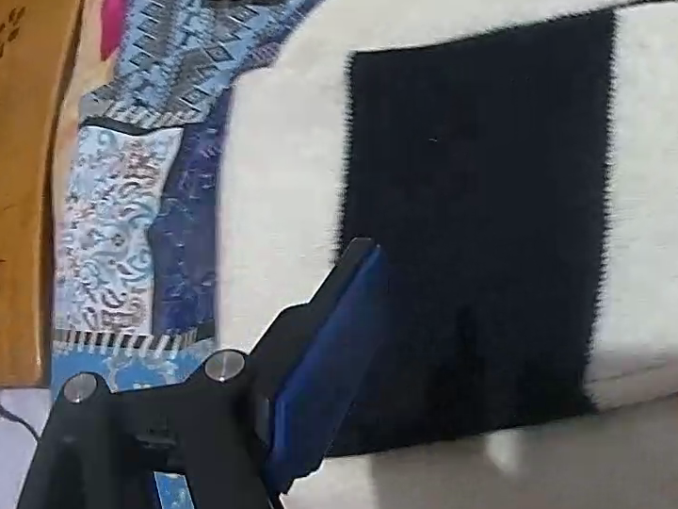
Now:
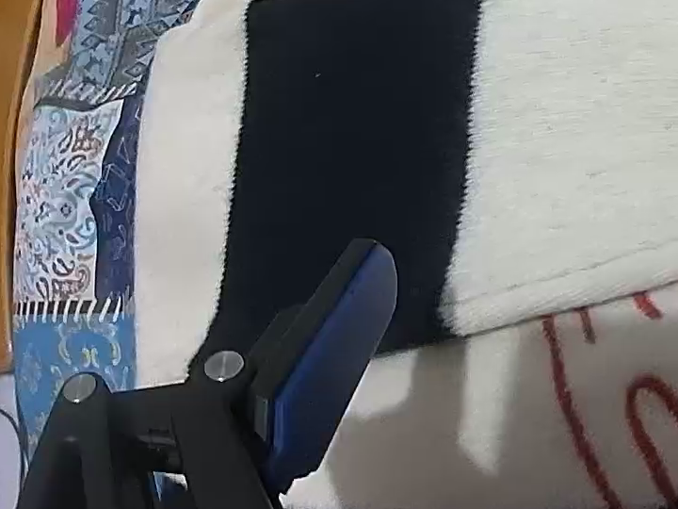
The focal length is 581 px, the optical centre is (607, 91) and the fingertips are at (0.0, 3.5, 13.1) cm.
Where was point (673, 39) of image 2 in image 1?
out of view
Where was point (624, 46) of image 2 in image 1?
out of view
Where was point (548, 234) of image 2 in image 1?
out of view
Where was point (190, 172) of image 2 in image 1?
[285, 227]
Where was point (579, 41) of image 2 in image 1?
out of view
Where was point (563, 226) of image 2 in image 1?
out of view
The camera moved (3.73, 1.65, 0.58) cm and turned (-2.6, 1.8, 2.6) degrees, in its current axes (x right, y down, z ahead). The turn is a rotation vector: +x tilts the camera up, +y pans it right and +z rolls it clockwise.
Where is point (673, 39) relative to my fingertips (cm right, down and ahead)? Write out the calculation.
Match in image 1: out of view, so can't triangulate
Estimated depth ≈ 18.1 cm
Right of the camera = (x - centre x) * depth / focal length = (673 - 607) * 18.1 / 581 = 2.1 cm
Down from the camera = (y - centre y) * depth / focal length = (39 - 91) * 18.1 / 581 = -1.6 cm
Offset = (right, down, depth) - fingertips = (2.1, -1.6, 18.1) - (0.0, 3.5, 13.1) = (2.1, -5.1, 5.0) cm
Would closing now pinch that exact spot? no
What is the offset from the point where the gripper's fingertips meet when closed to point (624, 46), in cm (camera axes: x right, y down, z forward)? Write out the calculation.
Match in image 1: out of view, so can't triangulate
Estimated depth ≈ 18.0 cm
Right of the camera = (x - centre x) * depth / focal length = (624 - 607) * 18.0 / 581 = 0.5 cm
Down from the camera = (y - centre y) * depth / focal length = (46 - 91) * 18.0 / 581 = -1.4 cm
Offset = (right, down, depth) - fingertips = (0.5, -1.4, 18.0) - (0.0, 3.5, 13.1) = (0.5, -4.9, 4.9) cm
Would closing now pinch that exact spot? no
